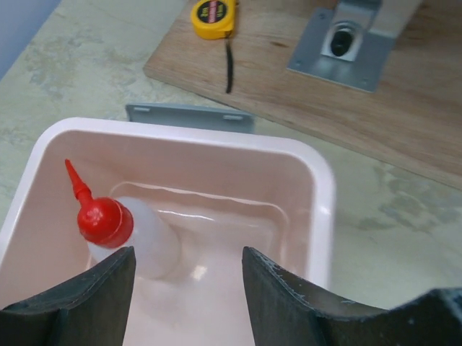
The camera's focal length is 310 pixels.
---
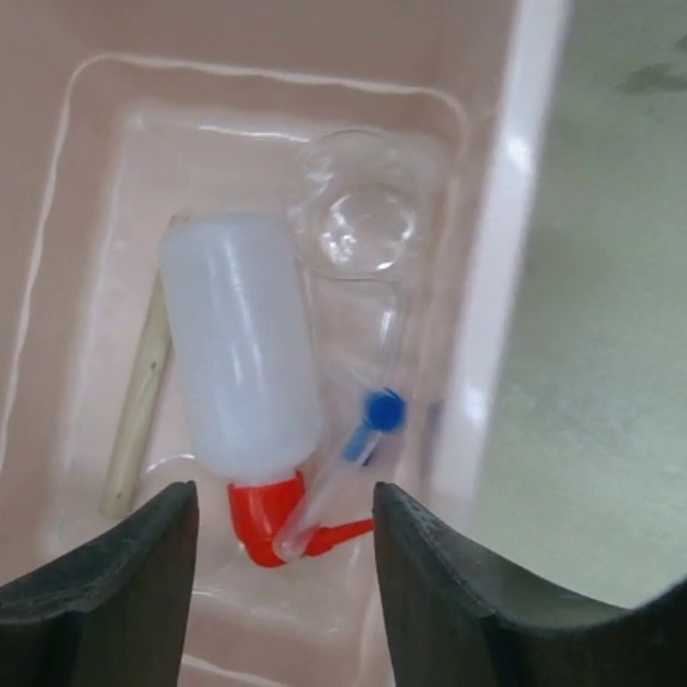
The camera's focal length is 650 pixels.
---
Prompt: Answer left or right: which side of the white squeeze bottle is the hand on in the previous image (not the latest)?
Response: Right.

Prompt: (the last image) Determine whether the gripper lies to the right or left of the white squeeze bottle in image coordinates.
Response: Right.

